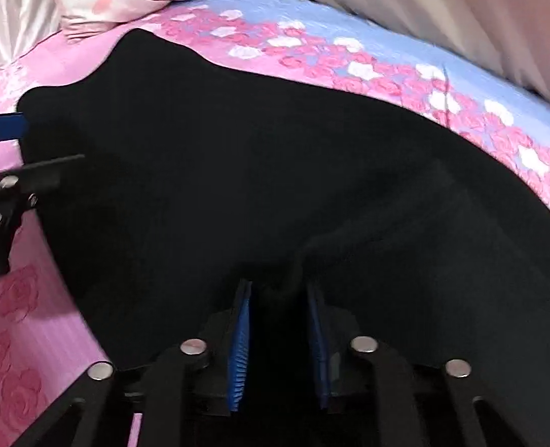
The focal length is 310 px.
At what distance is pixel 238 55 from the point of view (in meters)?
0.287

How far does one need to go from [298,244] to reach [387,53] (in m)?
0.286

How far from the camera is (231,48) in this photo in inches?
11.74

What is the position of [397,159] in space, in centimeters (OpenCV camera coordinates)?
(6.5, -3.3, 15.3)

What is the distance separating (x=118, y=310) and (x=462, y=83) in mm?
363

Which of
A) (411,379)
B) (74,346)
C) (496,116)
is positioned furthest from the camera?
(496,116)

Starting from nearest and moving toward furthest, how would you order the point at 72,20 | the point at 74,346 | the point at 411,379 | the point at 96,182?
the point at 411,379 < the point at 74,346 < the point at 96,182 < the point at 72,20

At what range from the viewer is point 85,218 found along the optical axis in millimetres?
151

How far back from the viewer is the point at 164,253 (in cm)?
13.8

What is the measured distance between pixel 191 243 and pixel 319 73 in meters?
0.209

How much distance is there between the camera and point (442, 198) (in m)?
0.139

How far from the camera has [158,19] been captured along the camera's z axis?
1.235ft

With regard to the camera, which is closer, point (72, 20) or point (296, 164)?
point (296, 164)

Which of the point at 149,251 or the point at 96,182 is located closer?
the point at 149,251

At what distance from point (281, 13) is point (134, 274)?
409 millimetres

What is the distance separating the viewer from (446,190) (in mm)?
141

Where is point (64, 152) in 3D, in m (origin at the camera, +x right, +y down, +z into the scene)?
(-0.147, -0.047, 0.177)

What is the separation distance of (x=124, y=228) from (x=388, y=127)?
0.155 meters

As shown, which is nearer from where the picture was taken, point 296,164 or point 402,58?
point 296,164

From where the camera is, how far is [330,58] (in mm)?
285

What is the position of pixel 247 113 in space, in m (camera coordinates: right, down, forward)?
(-0.017, -0.066, 0.181)

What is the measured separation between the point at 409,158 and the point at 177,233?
0.125 m

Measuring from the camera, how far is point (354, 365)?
71 mm
